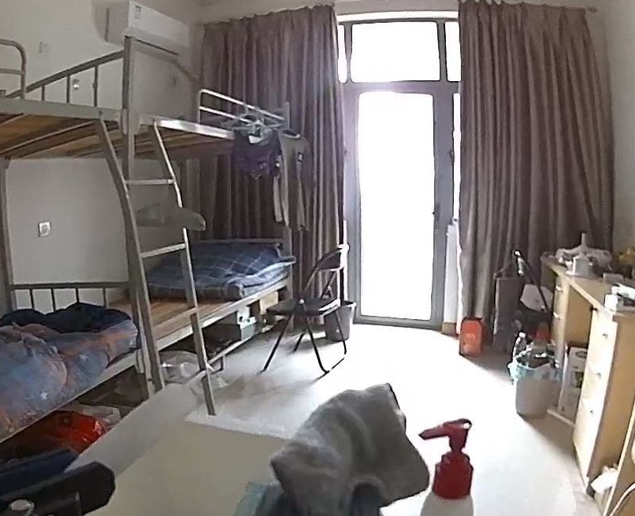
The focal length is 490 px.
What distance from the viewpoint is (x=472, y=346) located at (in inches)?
125.30

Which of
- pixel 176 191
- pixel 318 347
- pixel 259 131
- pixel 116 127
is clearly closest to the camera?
pixel 116 127

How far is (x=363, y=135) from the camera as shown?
3.885 meters

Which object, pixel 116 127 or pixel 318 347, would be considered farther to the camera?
pixel 318 347

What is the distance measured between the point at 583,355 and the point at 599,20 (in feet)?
8.971

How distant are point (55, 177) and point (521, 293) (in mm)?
3054

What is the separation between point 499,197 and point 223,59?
8.398ft

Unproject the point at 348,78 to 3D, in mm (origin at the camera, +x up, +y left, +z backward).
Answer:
(1528, -251, -3871)

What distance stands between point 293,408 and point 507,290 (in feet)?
5.347

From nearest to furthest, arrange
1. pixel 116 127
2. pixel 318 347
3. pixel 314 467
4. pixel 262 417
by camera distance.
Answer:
pixel 314 467 < pixel 116 127 < pixel 262 417 < pixel 318 347

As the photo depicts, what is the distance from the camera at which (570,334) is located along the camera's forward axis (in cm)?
228.5

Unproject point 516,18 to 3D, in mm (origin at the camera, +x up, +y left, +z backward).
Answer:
(1978, -1500, -3249)

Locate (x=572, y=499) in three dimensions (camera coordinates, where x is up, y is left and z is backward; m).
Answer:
(-0.892, -1.020, -1.531)

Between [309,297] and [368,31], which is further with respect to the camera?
[368,31]

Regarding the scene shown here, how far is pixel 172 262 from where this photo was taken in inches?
135.44

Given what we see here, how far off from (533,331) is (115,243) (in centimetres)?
289.0

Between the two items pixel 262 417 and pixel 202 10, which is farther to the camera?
pixel 202 10

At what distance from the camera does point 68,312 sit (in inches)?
76.40

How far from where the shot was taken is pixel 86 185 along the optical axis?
2942mm

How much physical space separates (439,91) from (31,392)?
11.475ft

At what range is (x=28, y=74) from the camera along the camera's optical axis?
239.3 cm

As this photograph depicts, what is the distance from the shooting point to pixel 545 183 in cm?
333.8

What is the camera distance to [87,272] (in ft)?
9.706
